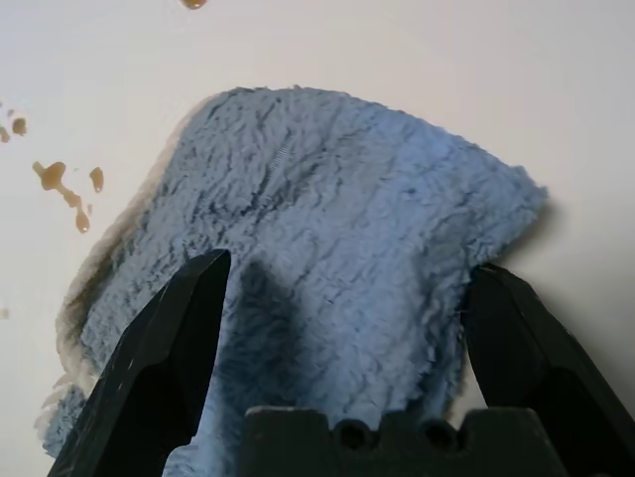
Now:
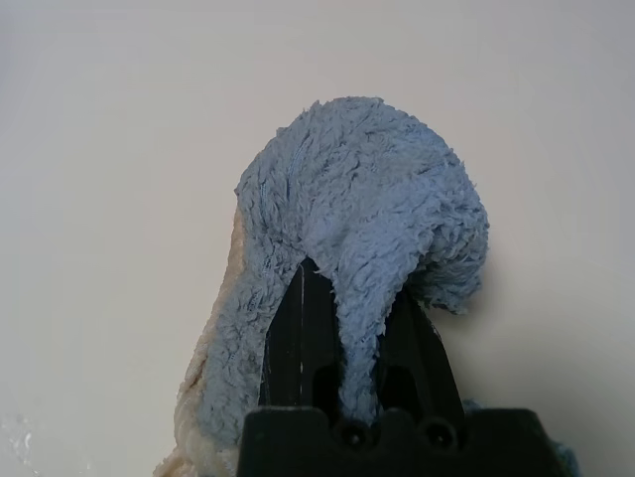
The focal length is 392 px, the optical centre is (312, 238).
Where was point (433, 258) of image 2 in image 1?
on the gripper
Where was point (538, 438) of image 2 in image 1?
on the gripper
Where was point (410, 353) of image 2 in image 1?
on the gripper
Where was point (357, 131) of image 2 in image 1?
moved
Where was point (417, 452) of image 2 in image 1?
on the gripper
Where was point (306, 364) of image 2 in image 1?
on the gripper
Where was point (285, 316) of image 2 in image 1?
on the gripper
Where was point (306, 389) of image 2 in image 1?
on the gripper
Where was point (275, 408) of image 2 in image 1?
on the gripper
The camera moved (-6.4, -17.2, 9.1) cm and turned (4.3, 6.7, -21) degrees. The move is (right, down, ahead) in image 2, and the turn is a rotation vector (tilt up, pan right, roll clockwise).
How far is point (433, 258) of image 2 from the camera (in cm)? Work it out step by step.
In image 1: it moves with the camera, so can't triangulate
Estimated depth: about 10.1 cm
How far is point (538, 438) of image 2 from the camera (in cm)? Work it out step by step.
In image 1: it moves with the camera, so can't triangulate
Estimated depth: about 6.3 cm
